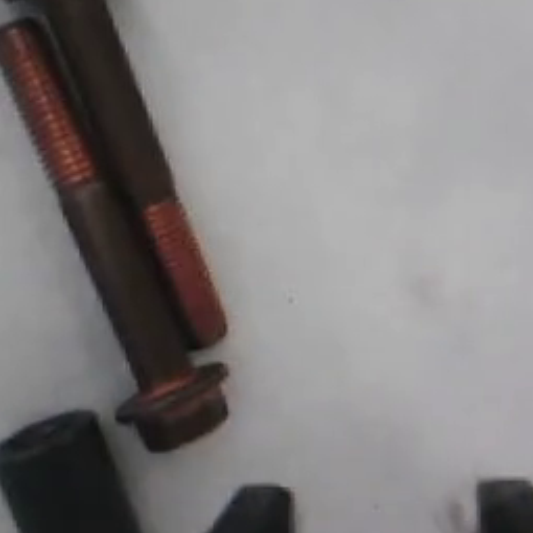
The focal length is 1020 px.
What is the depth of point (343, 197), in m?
0.198
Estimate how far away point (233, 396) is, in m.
0.190
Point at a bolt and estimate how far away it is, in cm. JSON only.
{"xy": [178, 404], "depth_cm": 17.0}
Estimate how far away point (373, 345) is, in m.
0.202
